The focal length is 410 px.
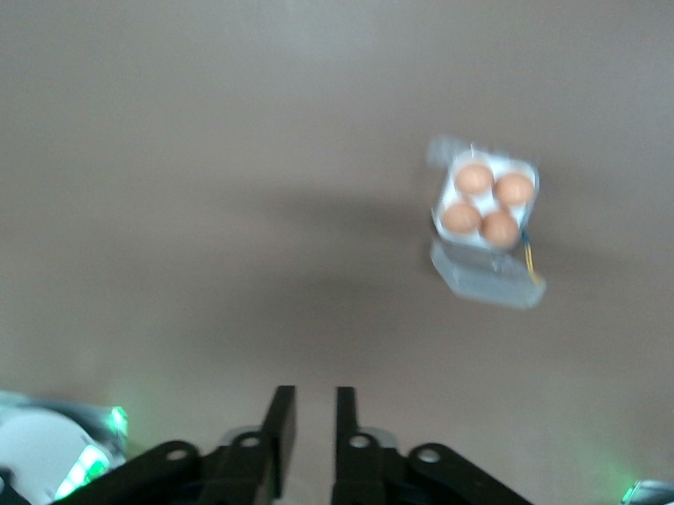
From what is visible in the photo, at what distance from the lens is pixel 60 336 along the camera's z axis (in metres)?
0.55

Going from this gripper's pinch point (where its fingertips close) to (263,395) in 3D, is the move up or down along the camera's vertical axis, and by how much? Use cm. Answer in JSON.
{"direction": "down", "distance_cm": 13.8}

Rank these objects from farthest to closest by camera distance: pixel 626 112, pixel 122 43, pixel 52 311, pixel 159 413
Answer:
pixel 159 413
pixel 52 311
pixel 626 112
pixel 122 43

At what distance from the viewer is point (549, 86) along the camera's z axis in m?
0.44

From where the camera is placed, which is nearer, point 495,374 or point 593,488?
point 495,374

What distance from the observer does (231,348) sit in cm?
56.0

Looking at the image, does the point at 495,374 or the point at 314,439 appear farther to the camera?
the point at 314,439

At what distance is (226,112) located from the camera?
0.44 metres

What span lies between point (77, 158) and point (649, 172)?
66.2cm

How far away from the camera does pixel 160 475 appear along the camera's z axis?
10.1 cm

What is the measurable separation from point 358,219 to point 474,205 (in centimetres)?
13.4

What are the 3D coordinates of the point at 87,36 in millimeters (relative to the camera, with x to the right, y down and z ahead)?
(-258, -226, 413)

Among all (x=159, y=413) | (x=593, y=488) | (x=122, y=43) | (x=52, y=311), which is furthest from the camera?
(x=593, y=488)

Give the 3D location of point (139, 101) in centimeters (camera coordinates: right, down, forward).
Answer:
(-21.7, -16.8, 43.8)

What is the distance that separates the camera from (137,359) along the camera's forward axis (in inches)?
22.16

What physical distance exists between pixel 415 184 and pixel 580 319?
303 mm

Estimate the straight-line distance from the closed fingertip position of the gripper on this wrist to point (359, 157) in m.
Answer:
0.35

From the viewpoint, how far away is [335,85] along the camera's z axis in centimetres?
43.6

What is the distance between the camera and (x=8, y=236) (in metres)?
0.49

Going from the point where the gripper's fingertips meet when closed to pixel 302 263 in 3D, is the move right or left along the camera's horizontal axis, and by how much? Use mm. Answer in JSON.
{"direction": "left", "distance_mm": 37}

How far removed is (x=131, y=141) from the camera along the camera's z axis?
453 mm

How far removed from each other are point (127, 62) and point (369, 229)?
12.51 inches

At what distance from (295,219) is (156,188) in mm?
165

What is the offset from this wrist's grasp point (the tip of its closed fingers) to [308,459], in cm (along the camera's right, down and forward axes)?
(-4.1, 25.8, 47.8)

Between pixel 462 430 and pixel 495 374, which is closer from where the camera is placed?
pixel 495 374

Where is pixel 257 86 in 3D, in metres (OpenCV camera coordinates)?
(-0.089, -0.182, 0.435)

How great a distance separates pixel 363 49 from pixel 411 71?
0.06 meters
